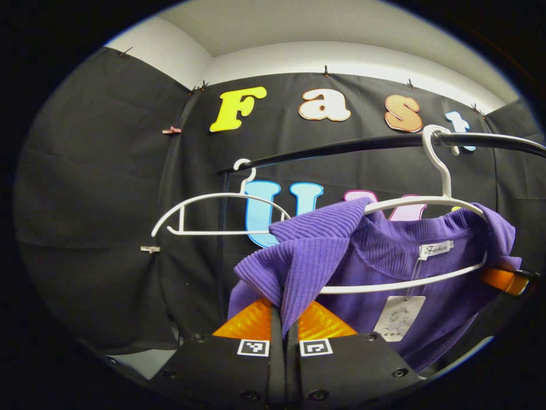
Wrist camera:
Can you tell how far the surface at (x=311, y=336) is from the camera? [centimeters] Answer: Somewhere near 7.1 cm.
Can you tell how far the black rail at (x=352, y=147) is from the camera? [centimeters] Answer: Somewhere near 20.8 cm.
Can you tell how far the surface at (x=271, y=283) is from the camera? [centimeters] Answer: Somewhere near 11.4 cm.
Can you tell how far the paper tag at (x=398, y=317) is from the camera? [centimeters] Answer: Somewhere near 12.8 cm.
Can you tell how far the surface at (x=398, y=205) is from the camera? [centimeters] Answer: Somewhere near 13.3 cm.
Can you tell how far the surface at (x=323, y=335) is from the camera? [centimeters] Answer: Somewhere near 7.1 cm.
